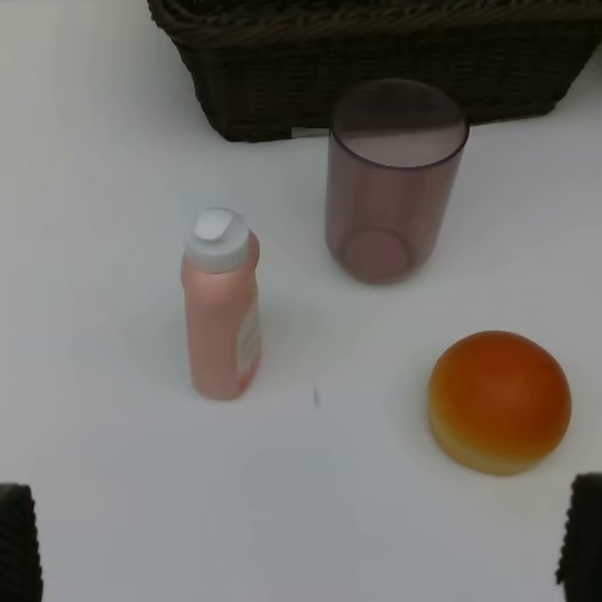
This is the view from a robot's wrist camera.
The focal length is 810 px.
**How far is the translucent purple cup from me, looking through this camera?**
About 16.4 inches

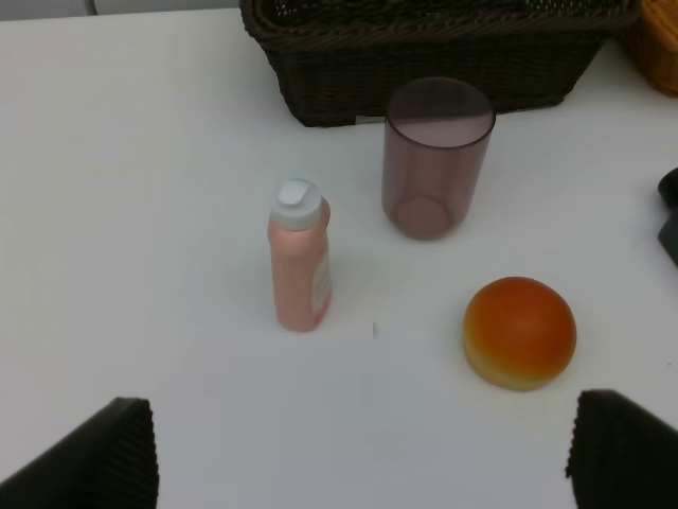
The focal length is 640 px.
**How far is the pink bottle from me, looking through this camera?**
About 13.0 inches

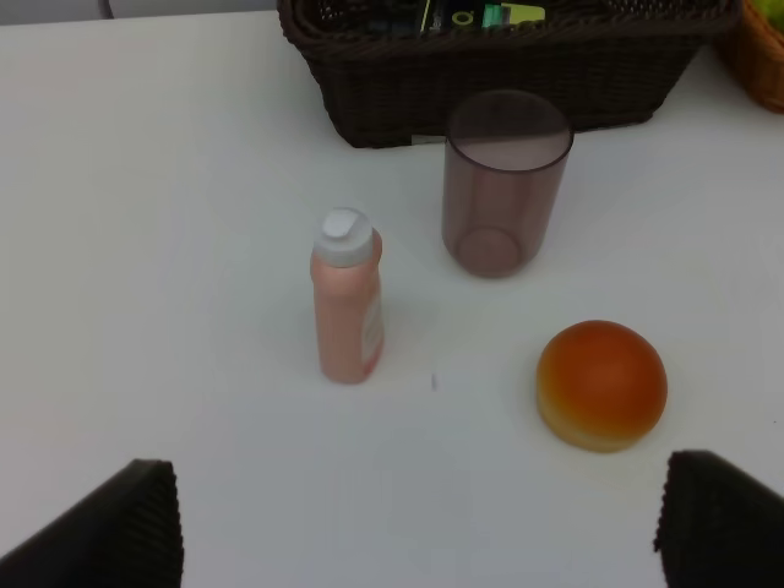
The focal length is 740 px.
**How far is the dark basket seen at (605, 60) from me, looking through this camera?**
About 19.0 inches

